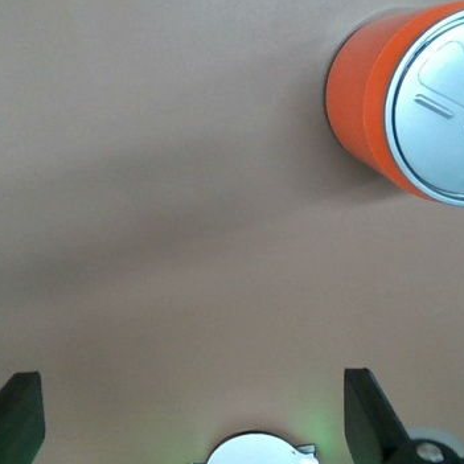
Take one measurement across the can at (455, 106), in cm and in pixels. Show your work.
Physical span ≈ 16.5 cm
Edge pixels: (455, 1), (455, 204)
Apparent span = 204 − 1 = 203 px
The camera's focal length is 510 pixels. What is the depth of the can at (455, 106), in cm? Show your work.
Depth = focal length × physical span ÷ apparent span = 510 × 16.5 ÷ 203 = 41.5 cm
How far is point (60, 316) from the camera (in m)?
0.68
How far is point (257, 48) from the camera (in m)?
0.60
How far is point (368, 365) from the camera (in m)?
0.71
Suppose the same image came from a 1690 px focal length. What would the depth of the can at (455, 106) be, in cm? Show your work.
Depth = focal length × physical span ÷ apparent span = 1690 × 16.5 ÷ 203 = 137.4 cm
